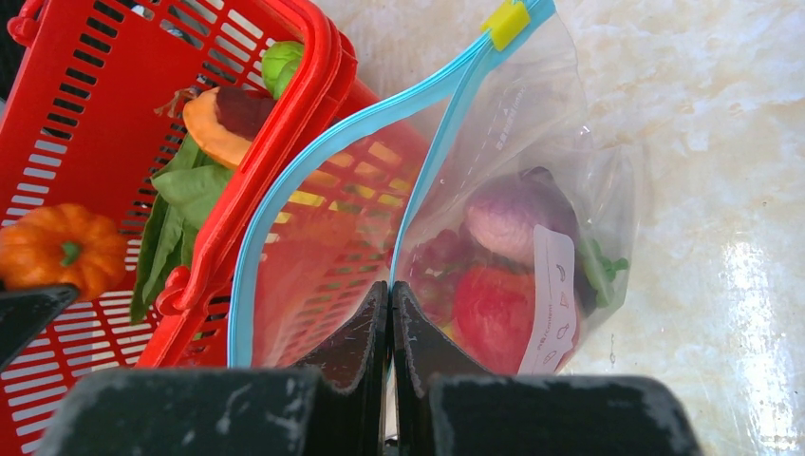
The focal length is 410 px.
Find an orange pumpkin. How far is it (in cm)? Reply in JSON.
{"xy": [63, 246], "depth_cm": 30.9}
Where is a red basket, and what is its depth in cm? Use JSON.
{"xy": [87, 140], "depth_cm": 40.1}
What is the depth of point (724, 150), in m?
0.292
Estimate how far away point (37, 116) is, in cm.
36.5
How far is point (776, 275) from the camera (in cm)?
27.4
